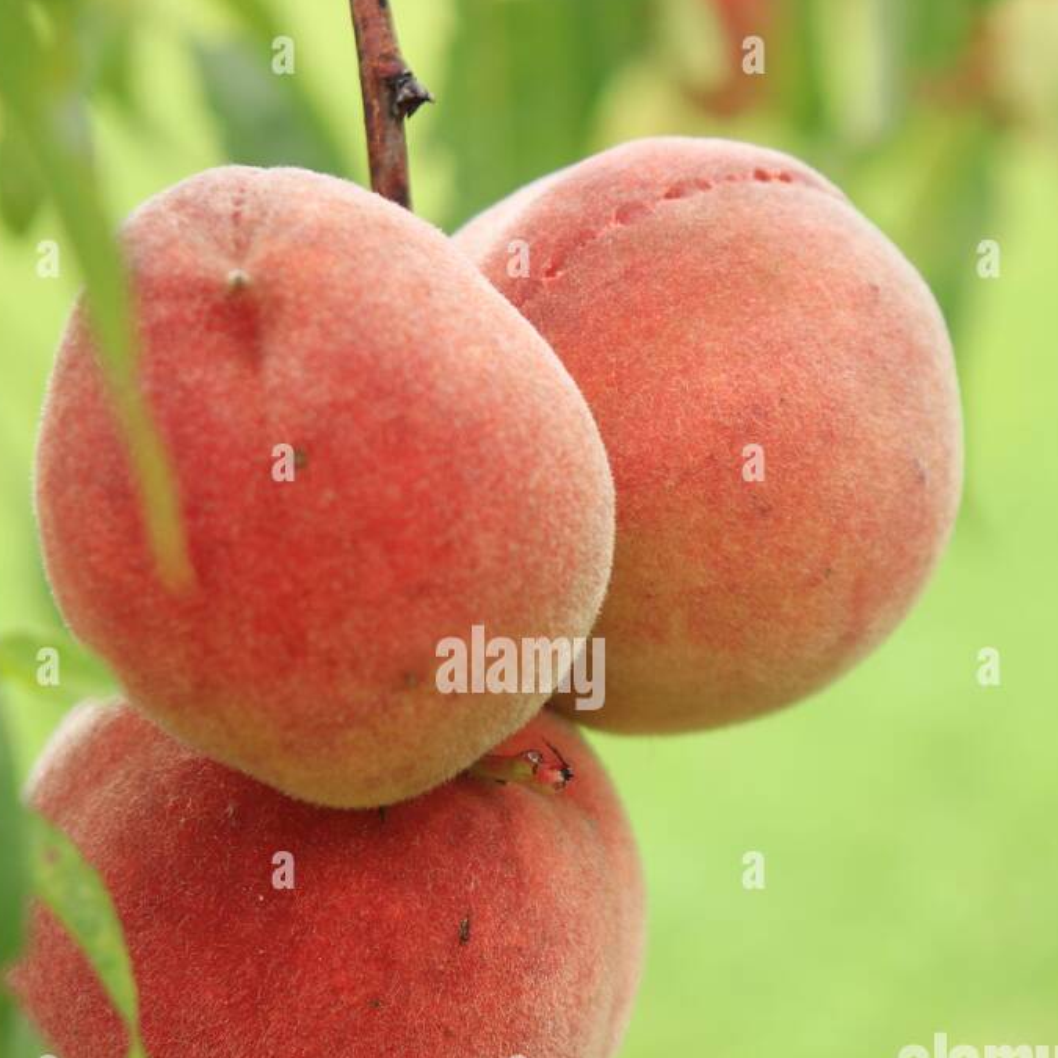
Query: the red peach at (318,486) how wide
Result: Around 74 millimeters
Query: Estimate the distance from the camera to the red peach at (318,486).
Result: Around 376 millimeters
